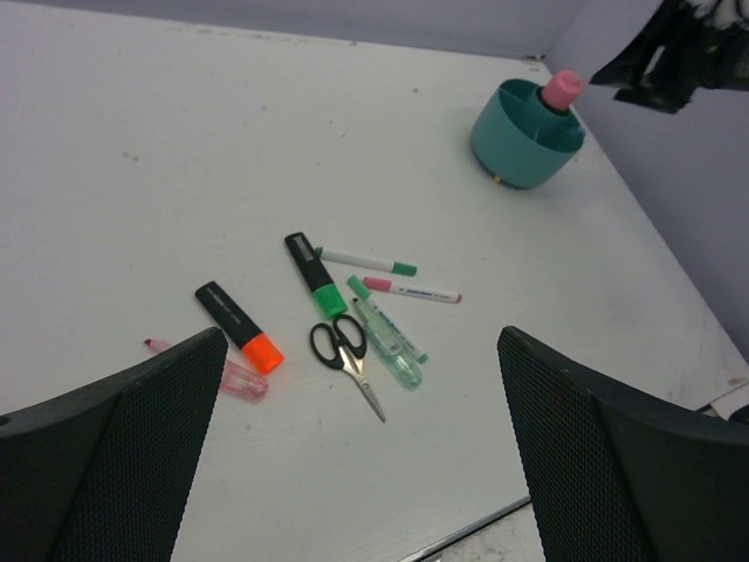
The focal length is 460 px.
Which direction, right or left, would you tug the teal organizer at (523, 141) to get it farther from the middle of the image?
right
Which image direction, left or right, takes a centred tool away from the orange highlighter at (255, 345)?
right
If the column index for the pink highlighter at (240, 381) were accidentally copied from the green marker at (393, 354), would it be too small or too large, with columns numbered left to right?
too large
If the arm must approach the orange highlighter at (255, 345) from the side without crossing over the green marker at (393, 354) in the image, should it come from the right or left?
left
